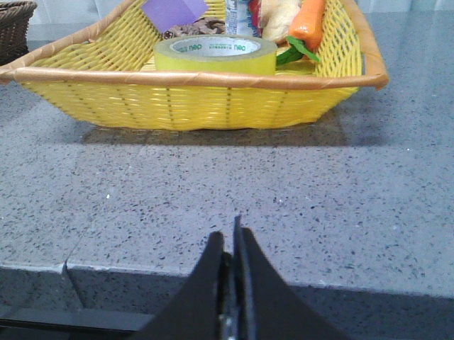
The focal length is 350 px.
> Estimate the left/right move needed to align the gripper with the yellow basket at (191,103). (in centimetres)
3.0 to the left
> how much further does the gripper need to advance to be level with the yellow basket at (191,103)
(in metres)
0.177
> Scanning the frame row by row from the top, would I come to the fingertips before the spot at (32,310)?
yes
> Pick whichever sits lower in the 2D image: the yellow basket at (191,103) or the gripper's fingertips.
the gripper's fingertips
